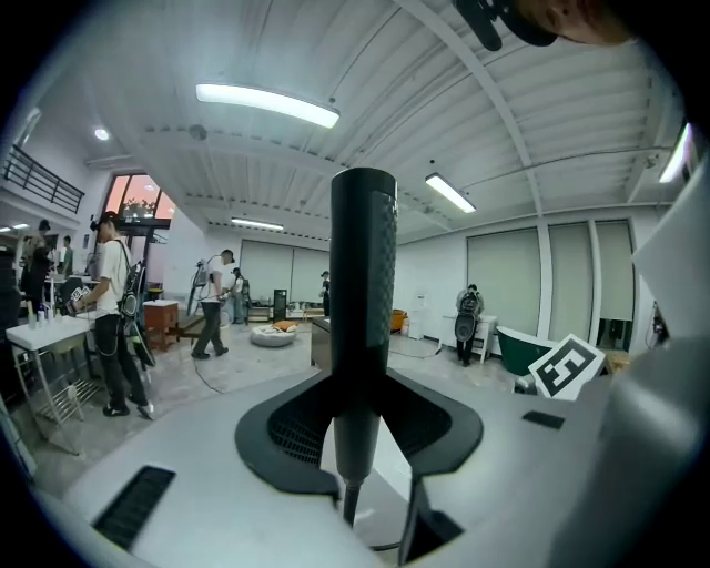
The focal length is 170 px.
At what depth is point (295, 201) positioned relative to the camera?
3.106 meters

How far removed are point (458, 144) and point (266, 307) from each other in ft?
18.789

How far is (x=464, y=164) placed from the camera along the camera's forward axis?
1696mm

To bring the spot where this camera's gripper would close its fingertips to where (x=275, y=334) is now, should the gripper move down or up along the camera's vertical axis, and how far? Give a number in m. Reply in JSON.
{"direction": "down", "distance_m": 0.851}

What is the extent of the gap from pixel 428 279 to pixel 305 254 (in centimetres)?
384.5

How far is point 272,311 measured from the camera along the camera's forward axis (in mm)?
4939

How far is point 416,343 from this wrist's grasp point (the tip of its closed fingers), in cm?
414.5

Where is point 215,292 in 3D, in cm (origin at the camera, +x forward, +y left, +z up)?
(196.5, 194.4, -7.2)

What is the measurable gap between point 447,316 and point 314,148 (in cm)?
369.5

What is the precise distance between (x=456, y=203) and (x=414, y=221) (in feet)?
5.406

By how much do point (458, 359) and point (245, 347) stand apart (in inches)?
156.52

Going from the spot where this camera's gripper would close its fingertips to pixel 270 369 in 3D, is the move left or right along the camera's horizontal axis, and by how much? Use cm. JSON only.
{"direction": "left", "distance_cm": 118.2}

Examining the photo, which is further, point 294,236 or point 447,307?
point 294,236

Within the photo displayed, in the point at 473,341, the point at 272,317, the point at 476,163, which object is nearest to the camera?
the point at 476,163

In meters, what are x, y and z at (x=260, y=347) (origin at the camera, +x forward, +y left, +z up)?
(2.780, 1.745, -1.129)

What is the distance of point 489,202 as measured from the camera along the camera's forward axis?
2.391m

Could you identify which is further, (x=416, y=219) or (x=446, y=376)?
(x=416, y=219)

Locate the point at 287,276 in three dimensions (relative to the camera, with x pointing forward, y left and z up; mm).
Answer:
(5160, 2125, 334)

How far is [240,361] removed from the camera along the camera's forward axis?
2139 millimetres

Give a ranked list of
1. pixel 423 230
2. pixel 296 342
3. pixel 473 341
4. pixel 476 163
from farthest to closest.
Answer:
pixel 423 230 > pixel 296 342 > pixel 473 341 > pixel 476 163

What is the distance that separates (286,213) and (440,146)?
10.973ft

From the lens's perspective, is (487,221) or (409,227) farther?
(409,227)

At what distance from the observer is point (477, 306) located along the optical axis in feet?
8.508

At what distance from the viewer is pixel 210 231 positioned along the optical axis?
400.3cm

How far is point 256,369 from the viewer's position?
1.994m

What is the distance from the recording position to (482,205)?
2.557 metres

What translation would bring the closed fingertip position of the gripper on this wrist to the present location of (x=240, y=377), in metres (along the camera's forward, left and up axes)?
(1.602, 1.435, -1.084)
